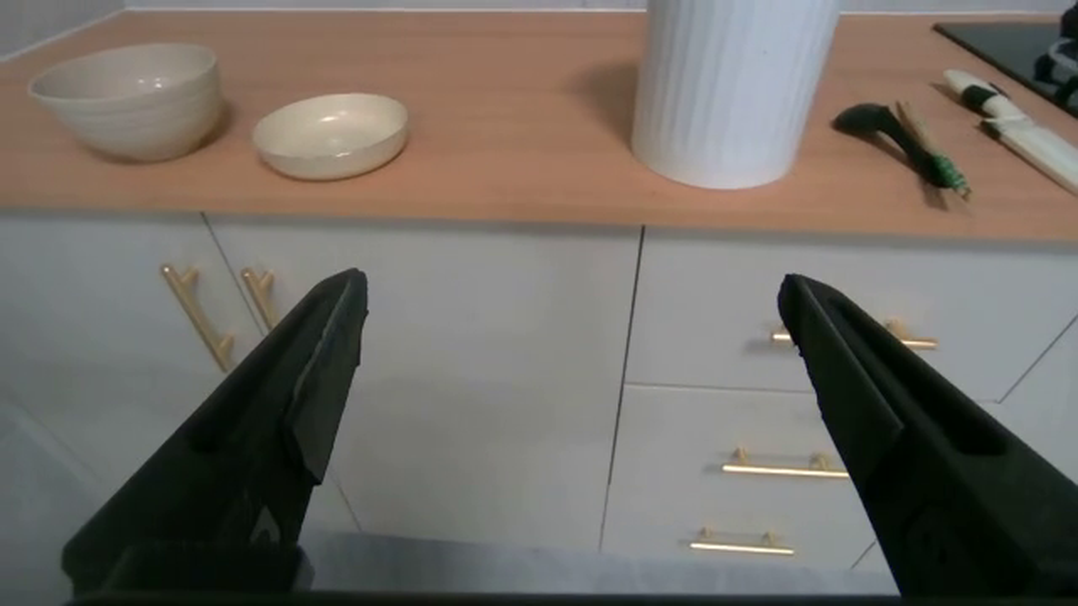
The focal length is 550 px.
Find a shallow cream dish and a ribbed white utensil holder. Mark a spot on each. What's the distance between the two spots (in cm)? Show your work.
Shallow cream dish: at (330, 137), depth: about 51.7 cm
Ribbed white utensil holder: at (731, 85), depth: about 39.0 cm
Difference in the image plane: about 33.1 cm
Depth difference = 51.7 - 39.0 = 12.7 cm
Straight-line distance = sqrt(difference in the image plane^2 + depth difference^2) = sqrt(33.1^2 + 12.7^2) = 35.5 cm
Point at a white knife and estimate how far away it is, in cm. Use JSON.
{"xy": [1011, 125], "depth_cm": 51.7}
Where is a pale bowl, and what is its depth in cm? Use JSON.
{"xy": [128, 98], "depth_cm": 42.3}
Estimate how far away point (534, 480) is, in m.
0.772
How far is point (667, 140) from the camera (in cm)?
44.5
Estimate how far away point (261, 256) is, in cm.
50.8
